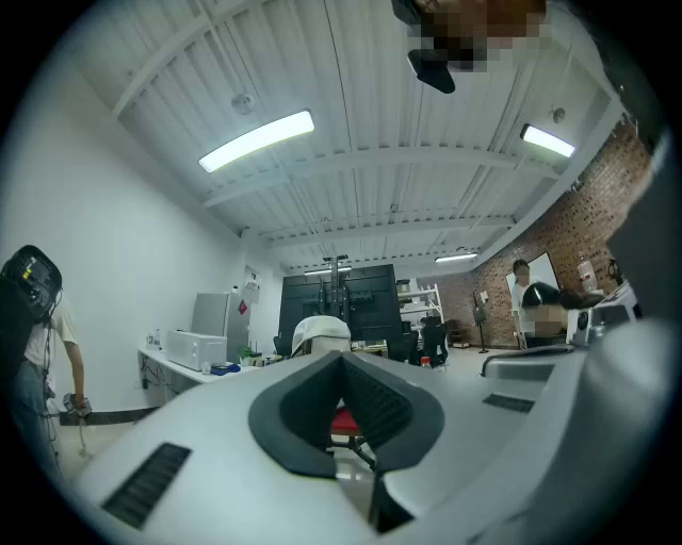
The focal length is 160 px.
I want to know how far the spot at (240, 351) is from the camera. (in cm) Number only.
133.7

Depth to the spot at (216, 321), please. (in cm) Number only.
165.8

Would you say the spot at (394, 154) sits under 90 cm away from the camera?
no

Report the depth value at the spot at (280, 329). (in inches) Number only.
64.6

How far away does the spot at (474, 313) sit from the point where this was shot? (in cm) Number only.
416.1

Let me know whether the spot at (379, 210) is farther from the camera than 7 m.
no

